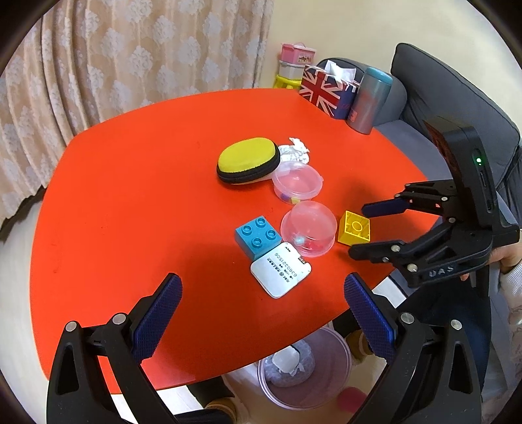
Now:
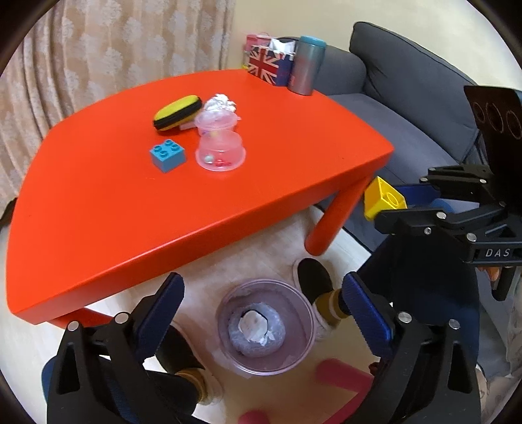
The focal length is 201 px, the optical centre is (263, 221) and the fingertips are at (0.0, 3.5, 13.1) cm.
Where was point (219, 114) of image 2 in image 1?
[298, 171]
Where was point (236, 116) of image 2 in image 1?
[317, 174]
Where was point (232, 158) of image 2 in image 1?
[324, 240]
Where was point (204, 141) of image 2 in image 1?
[292, 216]
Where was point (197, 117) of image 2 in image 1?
[276, 174]
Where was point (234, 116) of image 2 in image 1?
[316, 174]
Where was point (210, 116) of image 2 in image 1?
[289, 172]
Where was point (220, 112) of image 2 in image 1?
[298, 166]
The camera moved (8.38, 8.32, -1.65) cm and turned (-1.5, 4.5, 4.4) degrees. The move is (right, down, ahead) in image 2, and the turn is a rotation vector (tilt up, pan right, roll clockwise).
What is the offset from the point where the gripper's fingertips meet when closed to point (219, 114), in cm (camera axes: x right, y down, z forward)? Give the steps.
Same point in image 1: (298, 171)
Lens distortion: too large to triangulate
Depth ≈ 25.5 cm
Right of the camera ≈ -6.3 cm
Down from the camera ≈ -15.3 cm
Offset = (right, down, depth) − fingertips = (-6.3, -15.3, 25.5) − (0.0, 3.5, 13.1) = (-6.3, -18.8, 12.4) cm
Between the fingers? no
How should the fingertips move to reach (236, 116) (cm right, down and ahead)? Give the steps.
Same point in image 1: (317, 174)
Lens distortion: too large to triangulate
Depth ≈ 25.4 cm
Right of the camera ≈ -3.8 cm
Down from the camera ≈ -14.8 cm
Offset = (right, down, depth) − fingertips = (-3.8, -14.8, 25.4) − (0.0, 3.5, 13.1) = (-3.8, -18.3, 12.3) cm
Between the fingers? no
